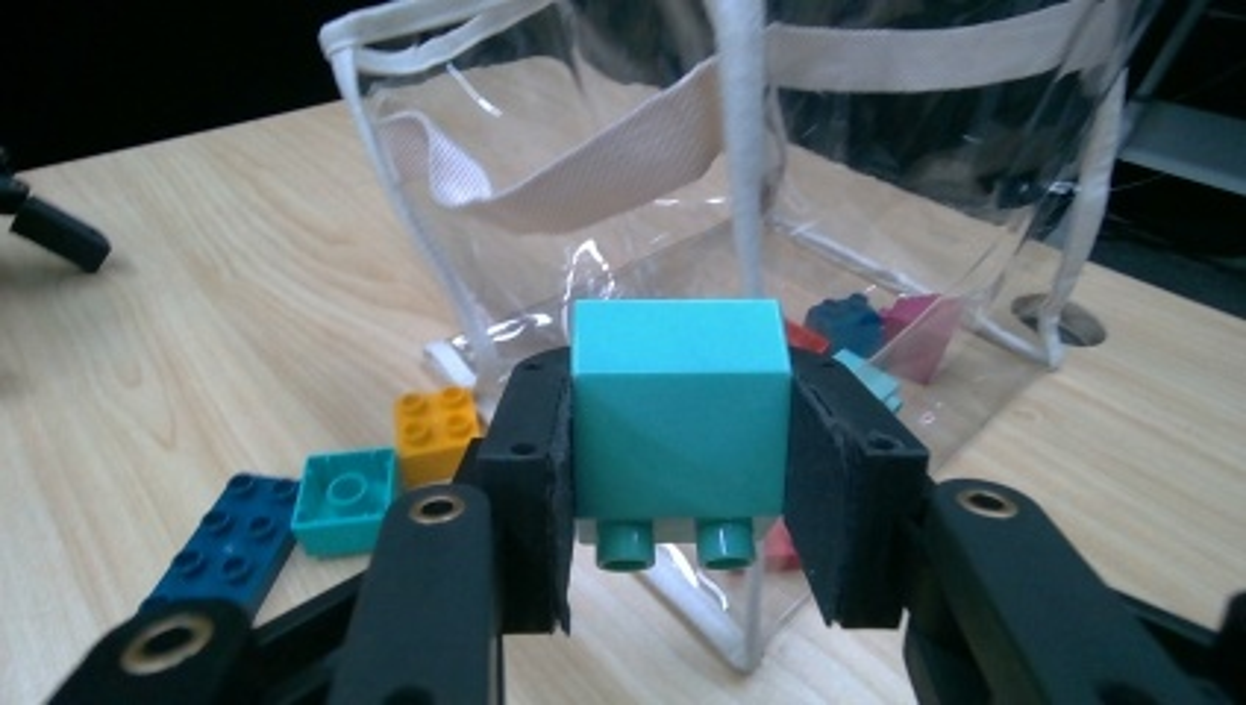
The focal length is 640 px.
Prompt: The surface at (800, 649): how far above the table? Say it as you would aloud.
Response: Zero centimetres

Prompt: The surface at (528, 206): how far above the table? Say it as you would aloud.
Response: Twelve centimetres

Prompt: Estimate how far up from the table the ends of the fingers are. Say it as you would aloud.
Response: Thirteen centimetres

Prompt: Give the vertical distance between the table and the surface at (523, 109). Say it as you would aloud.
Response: Twelve centimetres

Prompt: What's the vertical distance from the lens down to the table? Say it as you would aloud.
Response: Twenty-one centimetres

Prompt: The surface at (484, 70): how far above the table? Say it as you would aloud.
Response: Thirteen centimetres

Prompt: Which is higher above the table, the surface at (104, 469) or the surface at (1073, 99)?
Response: The surface at (1073, 99)

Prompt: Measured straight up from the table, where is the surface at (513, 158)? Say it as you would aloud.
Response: Ten centimetres

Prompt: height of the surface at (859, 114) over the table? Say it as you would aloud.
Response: Ten centimetres

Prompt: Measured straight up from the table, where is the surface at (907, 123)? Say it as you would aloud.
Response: Ten centimetres

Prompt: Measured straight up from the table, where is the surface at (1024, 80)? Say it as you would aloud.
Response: Thirteen centimetres

